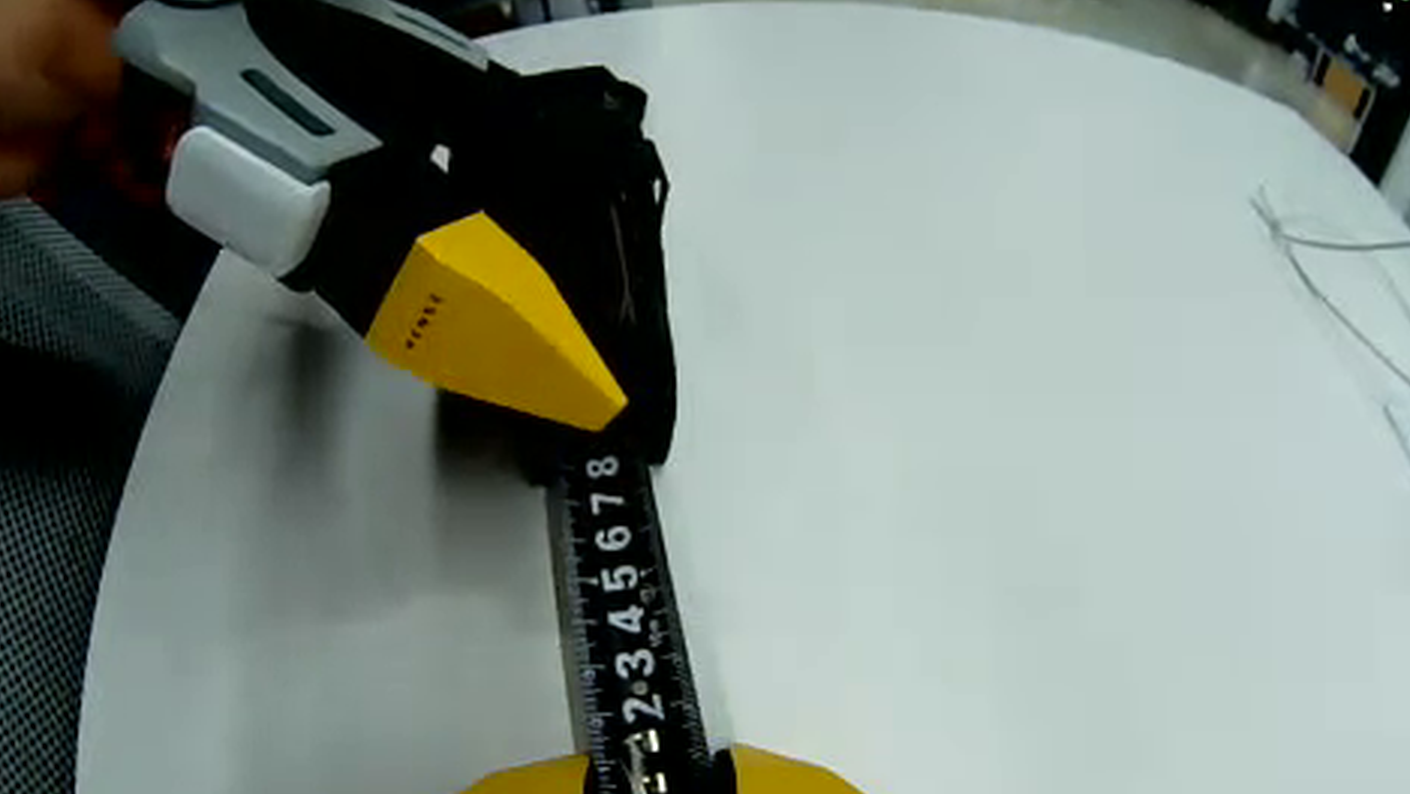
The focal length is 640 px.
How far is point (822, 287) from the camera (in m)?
0.20
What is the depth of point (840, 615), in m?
0.14
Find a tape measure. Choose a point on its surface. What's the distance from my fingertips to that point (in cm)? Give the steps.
Where the fingertips would meet: at (679, 730), depth ≈ 12.5 cm
Tape measure: at (629, 666), depth ≈ 11.5 cm
Forward = object depth - fingertip depth = 11.5 - 12.5 = -1.0 cm
Right of the fingertips ≈ -1.0 cm
Down from the fingertips ≈ -1.9 cm
Total distance = sqrt(forward^2 + right^2 + down^2) = sqrt((-1.0)^2 + (-1.0)^2 + (-1.9)^2) = 2.4 cm
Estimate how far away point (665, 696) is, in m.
0.11
